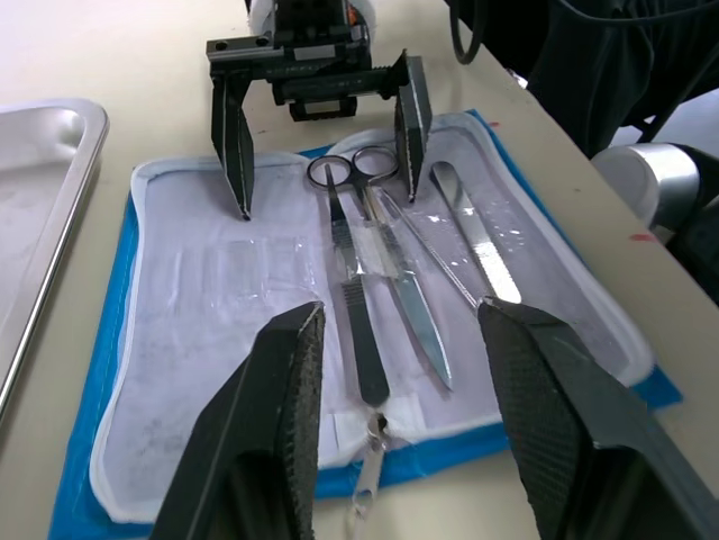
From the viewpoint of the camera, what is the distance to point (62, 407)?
0.16 metres

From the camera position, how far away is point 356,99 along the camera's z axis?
0.25 meters

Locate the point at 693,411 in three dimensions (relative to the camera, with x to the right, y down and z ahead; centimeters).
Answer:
(10.0, 4.3, 13.0)

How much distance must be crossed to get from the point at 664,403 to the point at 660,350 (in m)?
0.02

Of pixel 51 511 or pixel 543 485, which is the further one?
pixel 51 511

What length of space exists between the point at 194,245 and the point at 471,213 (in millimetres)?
120

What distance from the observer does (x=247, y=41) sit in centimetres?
21.0

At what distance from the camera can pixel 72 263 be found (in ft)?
0.67

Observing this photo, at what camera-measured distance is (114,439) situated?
0.444 ft

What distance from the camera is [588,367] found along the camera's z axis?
6.6 cm

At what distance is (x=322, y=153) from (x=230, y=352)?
122mm

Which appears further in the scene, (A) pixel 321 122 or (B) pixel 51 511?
(A) pixel 321 122

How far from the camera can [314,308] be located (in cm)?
9.2

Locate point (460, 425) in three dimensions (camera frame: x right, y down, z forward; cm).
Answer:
(3.0, 4.7, 13.3)

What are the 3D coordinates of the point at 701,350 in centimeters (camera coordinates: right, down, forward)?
(11.0, 2.6, 14.1)

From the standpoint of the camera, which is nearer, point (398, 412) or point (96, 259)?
point (398, 412)

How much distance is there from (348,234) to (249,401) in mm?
130

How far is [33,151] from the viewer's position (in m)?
0.27

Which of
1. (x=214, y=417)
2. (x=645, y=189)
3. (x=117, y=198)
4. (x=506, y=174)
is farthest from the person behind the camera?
(x=645, y=189)

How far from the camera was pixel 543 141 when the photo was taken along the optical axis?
8.46 inches

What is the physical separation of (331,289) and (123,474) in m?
0.09

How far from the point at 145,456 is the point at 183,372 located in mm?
29

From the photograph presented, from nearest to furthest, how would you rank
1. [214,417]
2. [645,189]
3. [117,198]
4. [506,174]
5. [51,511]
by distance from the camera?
[214,417], [51,511], [506,174], [117,198], [645,189]
